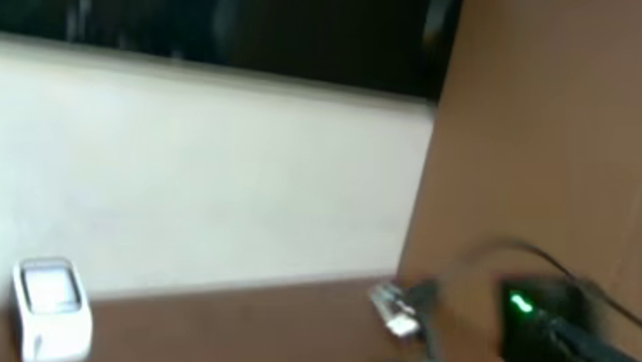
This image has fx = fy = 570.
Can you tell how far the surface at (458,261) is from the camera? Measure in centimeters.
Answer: Around 117.5 centimeters.
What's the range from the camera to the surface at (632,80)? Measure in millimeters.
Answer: Approximately 939 millimeters.
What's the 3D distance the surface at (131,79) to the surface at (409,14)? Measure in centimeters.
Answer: I'd say 58.8 centimeters.
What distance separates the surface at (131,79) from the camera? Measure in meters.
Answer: That's 0.784 meters.
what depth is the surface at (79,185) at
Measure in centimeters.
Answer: I'd estimate 78.5 centimeters.
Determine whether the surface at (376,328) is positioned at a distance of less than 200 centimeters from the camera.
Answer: yes
